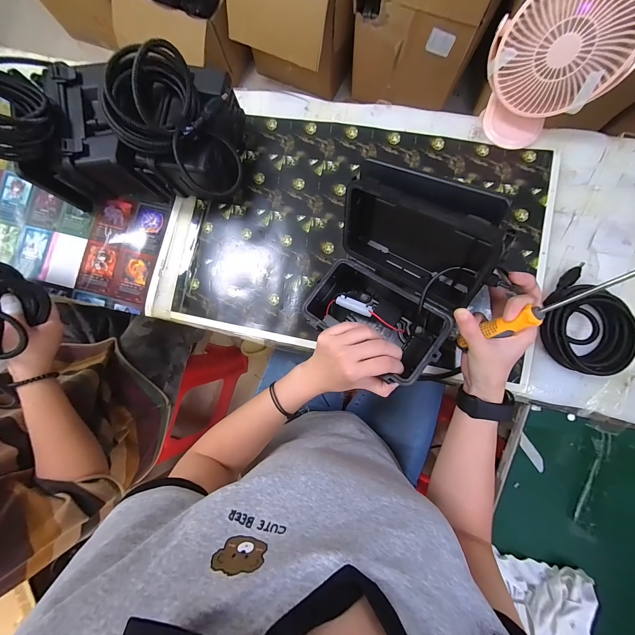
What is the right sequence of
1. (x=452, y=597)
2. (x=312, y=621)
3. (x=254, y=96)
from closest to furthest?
(x=312, y=621)
(x=452, y=597)
(x=254, y=96)

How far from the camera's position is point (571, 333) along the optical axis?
1.341ft

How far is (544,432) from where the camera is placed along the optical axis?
0.404 m

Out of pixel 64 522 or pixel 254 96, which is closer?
pixel 64 522

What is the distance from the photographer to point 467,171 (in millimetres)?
445

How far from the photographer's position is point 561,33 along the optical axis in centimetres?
33.9

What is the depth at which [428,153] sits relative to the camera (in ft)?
1.490

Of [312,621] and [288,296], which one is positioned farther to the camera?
[288,296]

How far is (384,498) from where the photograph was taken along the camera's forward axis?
0.257 m

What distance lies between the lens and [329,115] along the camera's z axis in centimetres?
47.8

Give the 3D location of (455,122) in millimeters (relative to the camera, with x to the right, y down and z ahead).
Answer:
(232, -327, 455)

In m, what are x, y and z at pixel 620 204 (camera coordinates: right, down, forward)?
(0.464, -0.173, 0.416)

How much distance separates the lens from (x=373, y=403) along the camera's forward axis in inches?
23.77

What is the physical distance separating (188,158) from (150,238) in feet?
0.561

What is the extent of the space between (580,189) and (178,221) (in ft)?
2.179

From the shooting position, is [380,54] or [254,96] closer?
[254,96]

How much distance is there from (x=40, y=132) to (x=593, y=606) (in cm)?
95.1

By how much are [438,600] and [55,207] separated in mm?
742

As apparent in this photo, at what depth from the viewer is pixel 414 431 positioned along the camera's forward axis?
22.29 inches

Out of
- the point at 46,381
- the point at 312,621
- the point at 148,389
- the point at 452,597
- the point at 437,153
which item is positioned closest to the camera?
the point at 312,621

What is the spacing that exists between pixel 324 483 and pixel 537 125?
60.9 centimetres

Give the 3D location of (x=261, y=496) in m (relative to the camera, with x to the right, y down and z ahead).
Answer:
(-0.047, 0.151, 0.229)

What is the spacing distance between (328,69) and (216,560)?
4.826ft
